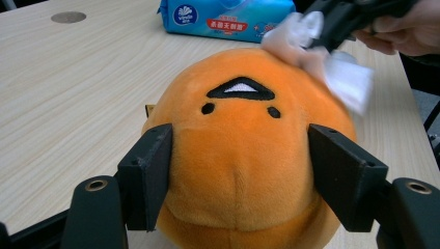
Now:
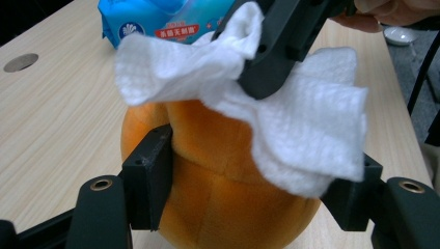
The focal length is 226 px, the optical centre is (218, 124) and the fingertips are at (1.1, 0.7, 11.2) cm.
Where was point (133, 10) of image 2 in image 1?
out of view
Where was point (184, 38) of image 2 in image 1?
[230, 33]
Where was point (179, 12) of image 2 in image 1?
[234, 8]
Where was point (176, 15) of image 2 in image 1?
[232, 10]
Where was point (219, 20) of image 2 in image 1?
[268, 24]
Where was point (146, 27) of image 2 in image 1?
[201, 13]
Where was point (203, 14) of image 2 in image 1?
[255, 15]
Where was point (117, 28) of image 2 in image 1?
[174, 7]
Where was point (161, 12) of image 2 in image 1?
[219, 4]
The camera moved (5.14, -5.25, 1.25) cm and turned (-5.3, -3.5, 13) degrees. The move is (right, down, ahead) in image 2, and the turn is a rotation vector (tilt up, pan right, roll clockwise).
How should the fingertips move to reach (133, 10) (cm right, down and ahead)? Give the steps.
Match in image 1: out of view, so can't triangulate
Depth by eye ≈ 28.5 cm
Right of the camera ≈ -10.9 cm
Down from the camera ≈ -14.5 cm
Offset = (right, down, depth) − fingertips = (-10.9, -14.5, 28.5) − (1.1, 0.7, 11.2) = (-12.0, -15.2, 17.3) cm
Between the fingers? no
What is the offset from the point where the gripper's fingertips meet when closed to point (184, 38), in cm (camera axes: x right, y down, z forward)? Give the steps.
Match in image 1: (230, 33)
Lens distortion: small
With the camera's turn undone = (230, 33) rotated by (5.3, 3.5, -13) degrees = (220, 6)
Parallax in x = 220 − 184 = 36 px
Pixels from centre = 220 − 218 = 2 px
Depth = (focal length × move right − pixels from centre × move ahead) ÷ parallax = (226 × 5.14 − 2 × 1.25) ÷ 36 = (1161.64 − 2.5) ÷ 36 = 1159.14 ÷ 36 = 32.2 cm
Right of the camera ≈ -5.0 cm
Down from the camera ≈ -12.2 cm
Offset = (right, down, depth) − fingertips = (-5.0, -12.2, 32.2) − (1.1, 0.7, 11.2) = (-6.1, -12.9, 21.0) cm
Between the fingers? no
